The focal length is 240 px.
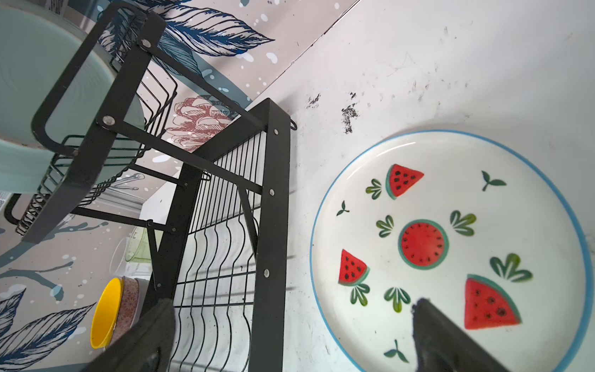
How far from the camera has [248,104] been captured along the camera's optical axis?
618 millimetres

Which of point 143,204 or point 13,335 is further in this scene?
point 143,204

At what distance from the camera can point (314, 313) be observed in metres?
0.283

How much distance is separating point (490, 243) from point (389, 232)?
0.253 ft

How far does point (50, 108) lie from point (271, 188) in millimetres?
217

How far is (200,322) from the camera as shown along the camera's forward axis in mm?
395

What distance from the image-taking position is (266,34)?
49.1cm

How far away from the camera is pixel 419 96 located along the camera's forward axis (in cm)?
28.2

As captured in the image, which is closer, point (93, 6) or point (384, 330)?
point (384, 330)

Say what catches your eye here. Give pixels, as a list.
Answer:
- mint plate (11, 76)

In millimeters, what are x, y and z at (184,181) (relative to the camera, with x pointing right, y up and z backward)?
(-252, 10, -527)

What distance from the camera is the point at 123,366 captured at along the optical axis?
0.069 meters

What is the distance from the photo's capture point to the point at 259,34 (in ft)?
1.610

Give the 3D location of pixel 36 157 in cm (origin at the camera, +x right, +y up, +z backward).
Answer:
(-22.4, 2.3, -20.0)

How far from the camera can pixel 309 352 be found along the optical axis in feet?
0.888

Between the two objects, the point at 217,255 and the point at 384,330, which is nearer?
the point at 384,330

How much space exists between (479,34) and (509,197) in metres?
0.186
